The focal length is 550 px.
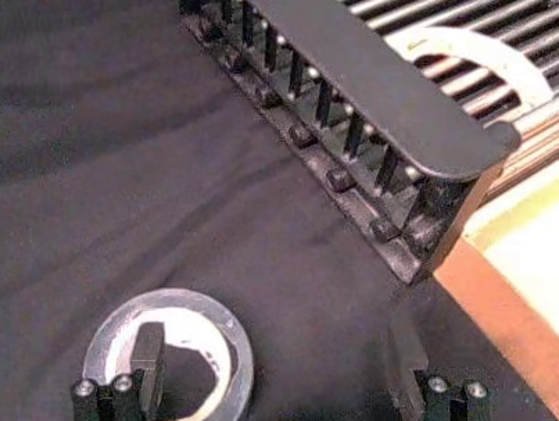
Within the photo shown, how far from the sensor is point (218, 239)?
0.24 m

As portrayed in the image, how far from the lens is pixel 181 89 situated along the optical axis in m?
0.30

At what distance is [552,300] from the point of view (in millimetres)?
234

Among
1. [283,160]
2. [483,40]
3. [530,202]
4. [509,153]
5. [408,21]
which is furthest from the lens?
[408,21]

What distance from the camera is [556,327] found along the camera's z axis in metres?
0.20

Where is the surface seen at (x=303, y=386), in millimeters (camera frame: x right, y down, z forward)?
(9, 66, 211)

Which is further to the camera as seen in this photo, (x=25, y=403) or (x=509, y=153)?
(x=25, y=403)

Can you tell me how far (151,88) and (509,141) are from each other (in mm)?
191

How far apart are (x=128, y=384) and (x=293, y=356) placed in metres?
0.08

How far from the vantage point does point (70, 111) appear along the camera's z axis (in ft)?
0.93

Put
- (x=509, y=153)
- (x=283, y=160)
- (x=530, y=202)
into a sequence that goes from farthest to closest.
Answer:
(x=283, y=160), (x=530, y=202), (x=509, y=153)

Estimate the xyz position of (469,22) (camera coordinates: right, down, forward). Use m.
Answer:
(0.117, -0.116, 0.334)

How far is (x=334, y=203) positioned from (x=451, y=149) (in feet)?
0.32

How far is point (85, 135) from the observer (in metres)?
0.28

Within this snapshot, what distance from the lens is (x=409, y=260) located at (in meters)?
0.23

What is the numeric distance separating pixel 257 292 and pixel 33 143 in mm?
140

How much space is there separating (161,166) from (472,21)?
0.697ft

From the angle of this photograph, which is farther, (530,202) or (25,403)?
(530,202)

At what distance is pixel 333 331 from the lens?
0.22 meters

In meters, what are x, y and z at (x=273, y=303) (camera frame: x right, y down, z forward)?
(-0.003, 0.038, 0.229)

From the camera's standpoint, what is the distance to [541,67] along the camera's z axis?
315mm

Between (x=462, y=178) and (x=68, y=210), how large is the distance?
0.17 meters

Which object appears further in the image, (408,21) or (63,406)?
(408,21)
